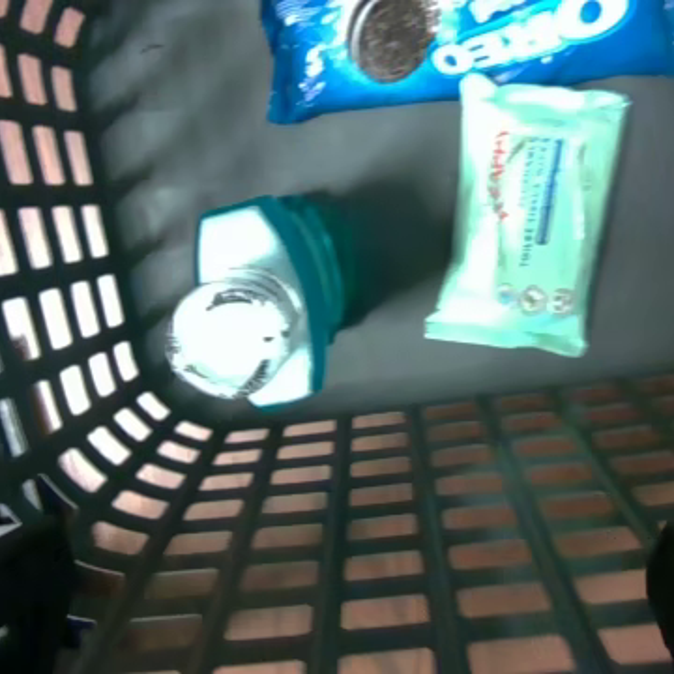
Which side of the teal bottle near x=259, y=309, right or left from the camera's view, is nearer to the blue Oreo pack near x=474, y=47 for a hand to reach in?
right
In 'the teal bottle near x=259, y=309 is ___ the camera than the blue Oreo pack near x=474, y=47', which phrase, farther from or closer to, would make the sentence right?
closer to
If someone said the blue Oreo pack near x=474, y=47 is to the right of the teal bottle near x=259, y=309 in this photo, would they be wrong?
no
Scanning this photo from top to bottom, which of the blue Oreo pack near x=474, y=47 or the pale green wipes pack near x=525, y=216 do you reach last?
the pale green wipes pack
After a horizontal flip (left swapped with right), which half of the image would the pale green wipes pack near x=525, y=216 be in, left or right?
left
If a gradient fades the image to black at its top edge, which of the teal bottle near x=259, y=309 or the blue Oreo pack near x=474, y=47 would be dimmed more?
the blue Oreo pack
